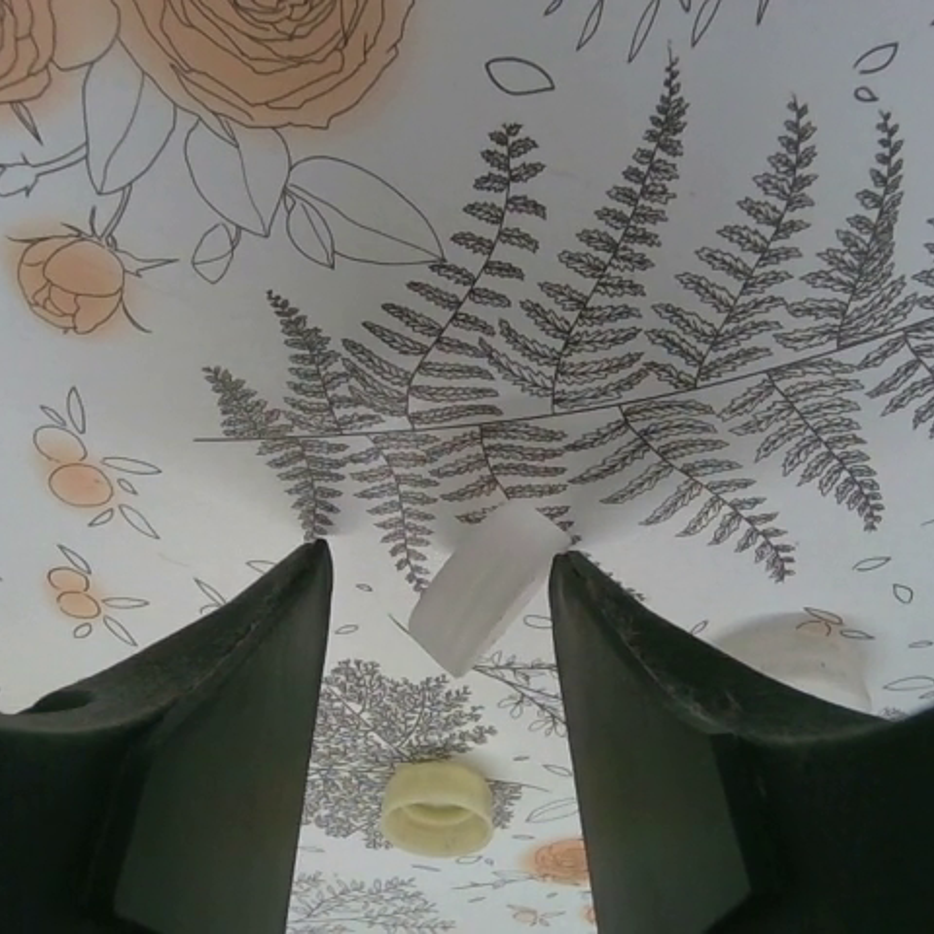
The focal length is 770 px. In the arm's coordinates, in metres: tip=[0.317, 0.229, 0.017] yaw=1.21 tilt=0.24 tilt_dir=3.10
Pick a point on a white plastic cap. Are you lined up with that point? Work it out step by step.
White plastic cap: pixel (483, 584)
Where the gripper would land: (441, 538)
Error right in the image ≈ 0.009 m
Error up in the image ≈ -0.003 m
Image right, in the arm's axes = (cos(yaw), sin(yaw)) = (cos(1.21), sin(1.21)) = (0.353, 0.936)
Image up, in the arm's axes = (-sin(yaw), cos(yaw)) = (-0.936, 0.353)
Move = error right · image right + error up · image up = 0.009 · (0.353, 0.936) + (-0.003) · (-0.936, 0.353) = (0.006, 0.007) m
Target = tip + move = (0.317, 0.229) + (0.006, 0.007) = (0.323, 0.236) m
Length of the move = √(0.006² + 0.007²) = 0.009 m
Lined up (within 0.02 m)? 0.009 < 0.02, so yes
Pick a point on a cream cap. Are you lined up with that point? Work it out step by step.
Cream cap: pixel (436, 808)
Where the gripper would land: (441, 538)
Error right in the image ≈ -0.002 m
Error up in the image ≈ -0.097 m
Image right, in the arm's axes = (cos(yaw), sin(yaw)) = (cos(1.21), sin(1.21)) = (0.353, 0.936)
Image up, in the arm's axes = (-sin(yaw), cos(yaw)) = (-0.936, 0.353)
Move = error right · image right + error up · image up = -0.002 · (0.353, 0.936) + (-0.097) · (-0.936, 0.353) = (0.090, -0.036) m
Target = tip + move = (0.317, 0.229) + (0.090, -0.036) = (0.407, 0.193) m
Length of the move = √(0.090² + (-0.036)²) = 0.097 m
Lined up (within 0.02 m)? 0.097 ≥ 0.02, so no
